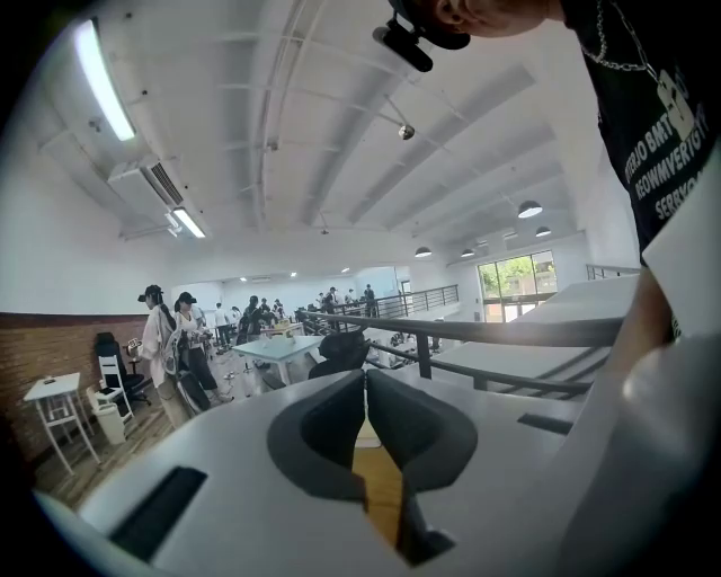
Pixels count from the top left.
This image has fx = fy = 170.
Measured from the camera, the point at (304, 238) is 4.302 meters away.
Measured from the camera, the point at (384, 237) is 5.149 meters away.
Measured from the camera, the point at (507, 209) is 3.957 meters away.
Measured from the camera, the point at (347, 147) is 2.103 meters away.
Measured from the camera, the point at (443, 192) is 3.578 meters away.
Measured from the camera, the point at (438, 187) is 3.562 meters away.
